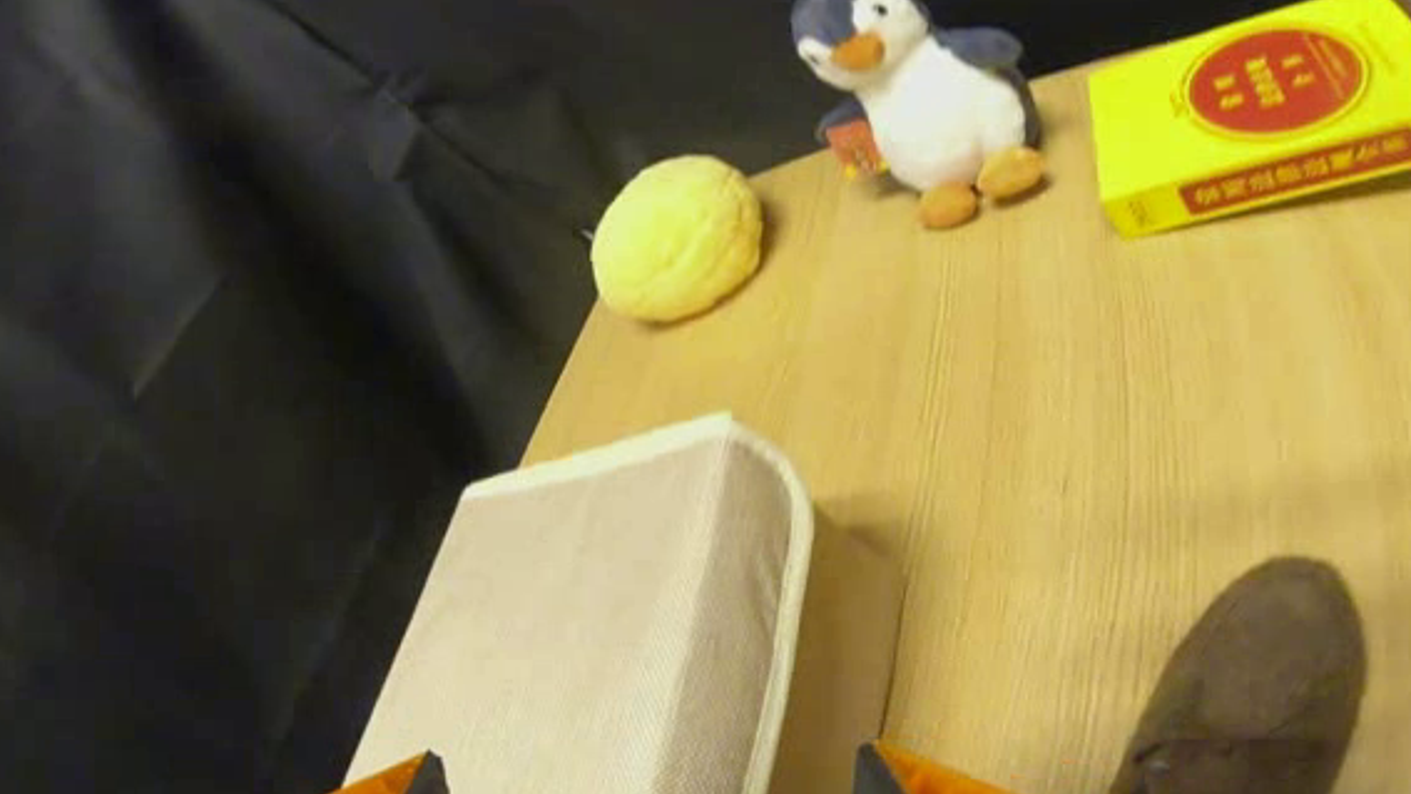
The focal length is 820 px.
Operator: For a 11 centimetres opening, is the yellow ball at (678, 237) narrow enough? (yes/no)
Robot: no
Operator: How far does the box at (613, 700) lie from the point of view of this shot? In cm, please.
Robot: 28
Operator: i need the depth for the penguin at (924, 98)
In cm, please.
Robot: 53
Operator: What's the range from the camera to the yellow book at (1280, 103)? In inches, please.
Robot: 14
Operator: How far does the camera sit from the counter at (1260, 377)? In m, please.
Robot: 0.33
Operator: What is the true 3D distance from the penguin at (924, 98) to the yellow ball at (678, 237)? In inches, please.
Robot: 10
